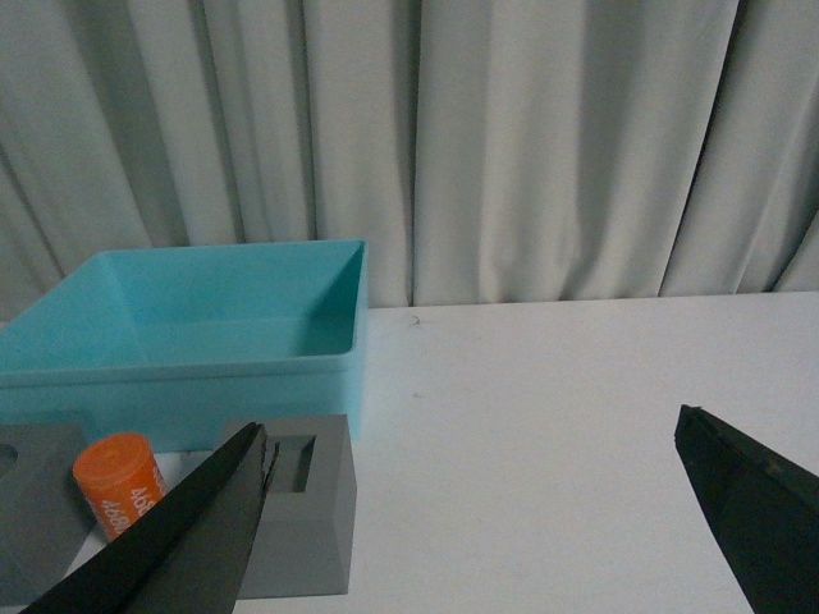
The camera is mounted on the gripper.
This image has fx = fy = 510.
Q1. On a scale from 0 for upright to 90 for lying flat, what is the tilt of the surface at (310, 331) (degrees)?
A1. About 90 degrees

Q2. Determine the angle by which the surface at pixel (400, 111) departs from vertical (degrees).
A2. About 2 degrees

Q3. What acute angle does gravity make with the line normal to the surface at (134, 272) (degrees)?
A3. About 89 degrees

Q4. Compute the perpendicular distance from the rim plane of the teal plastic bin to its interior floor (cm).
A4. About 9.6cm

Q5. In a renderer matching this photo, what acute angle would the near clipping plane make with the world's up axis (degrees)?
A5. About 31 degrees

